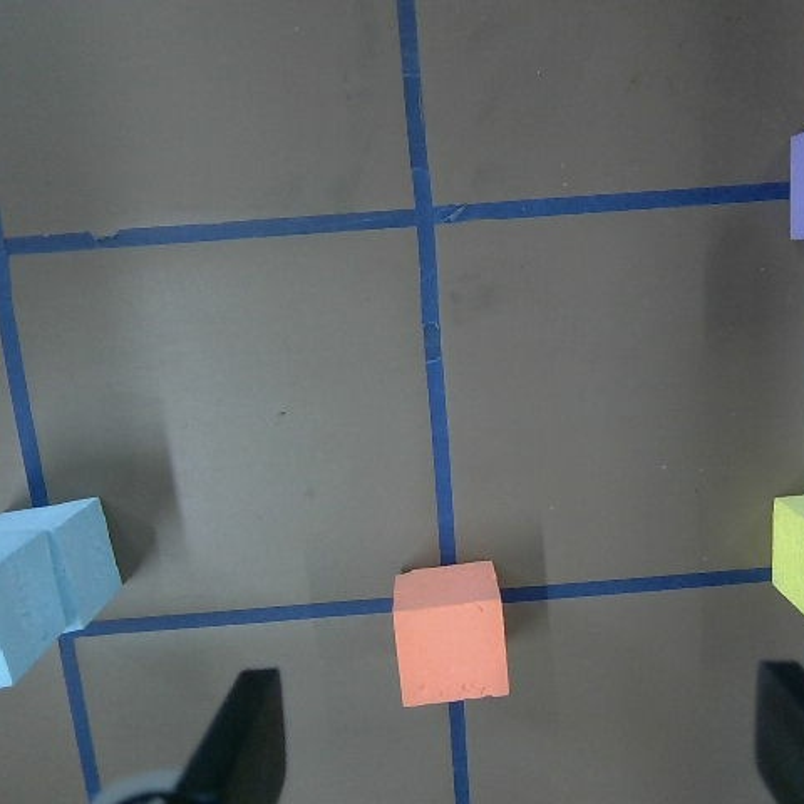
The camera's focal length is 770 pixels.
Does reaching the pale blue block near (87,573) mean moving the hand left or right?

Left.

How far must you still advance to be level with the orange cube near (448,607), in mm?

Roughly 267 mm.

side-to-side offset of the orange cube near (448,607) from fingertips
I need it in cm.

Left 1.8 cm.

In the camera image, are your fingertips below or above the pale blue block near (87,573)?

Below.

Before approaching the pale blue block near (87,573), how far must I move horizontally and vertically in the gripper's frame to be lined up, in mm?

Left 224 mm, then down 66 mm.

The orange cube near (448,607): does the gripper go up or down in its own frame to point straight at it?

Down.

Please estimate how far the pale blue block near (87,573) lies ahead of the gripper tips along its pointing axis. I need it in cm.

Roughly 27.8 cm.

